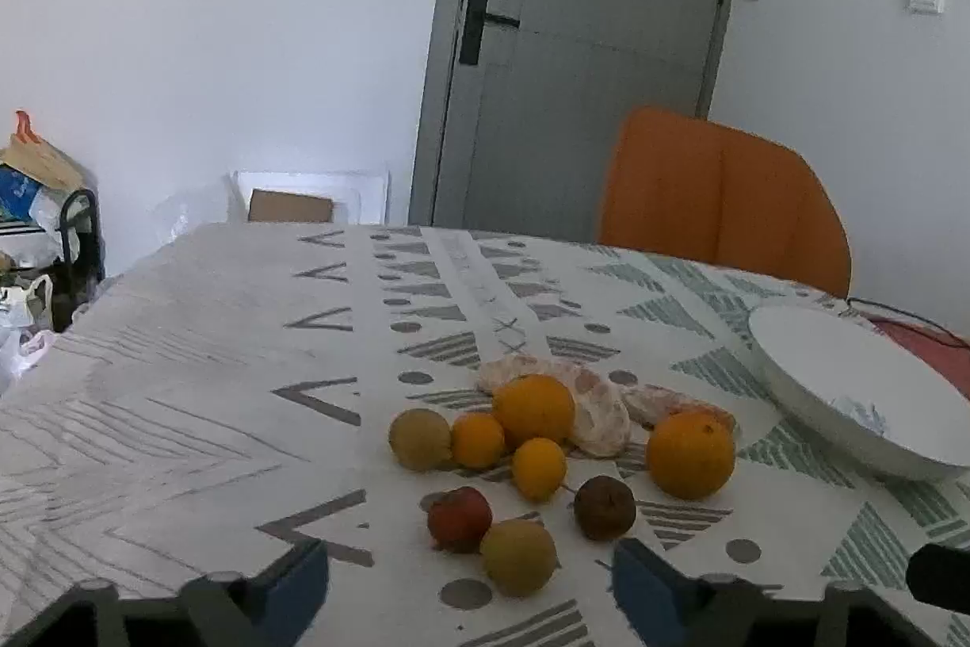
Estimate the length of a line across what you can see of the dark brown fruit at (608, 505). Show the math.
Physical size ≈ 2.5 cm
Edge pixels: (576, 518), (633, 497)
Apparent size = sqrt((633 - 576)^2 + (518 - 497)^2) = 61 px
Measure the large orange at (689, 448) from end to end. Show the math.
Physical size ≈ 4.1 cm
Edge pixels: (685, 411), (695, 498)
Apparent size = sqrt((695 - 685)^2 + (498 - 411)^2) = 88 px
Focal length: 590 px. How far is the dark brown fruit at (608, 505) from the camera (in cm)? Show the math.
Depth = focal length * physical size / apparent size = 590 * 2.5 / 61 = 24.2 cm
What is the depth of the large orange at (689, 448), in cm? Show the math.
Depth = focal length * physical size / apparent size = 590 * 4.1 / 88 = 27.5 cm
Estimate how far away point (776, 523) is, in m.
0.259
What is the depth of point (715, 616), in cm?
8.4
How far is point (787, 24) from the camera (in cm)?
119.9
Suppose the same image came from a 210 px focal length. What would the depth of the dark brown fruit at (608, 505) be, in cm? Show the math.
Depth = focal length * physical size / apparent size = 210 * 2.5 / 61 = 8.6 cm
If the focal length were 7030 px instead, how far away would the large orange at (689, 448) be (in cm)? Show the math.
Depth = focal length * physical size / apparent size = 7030 * 4.1 / 88 = 327.5 cm
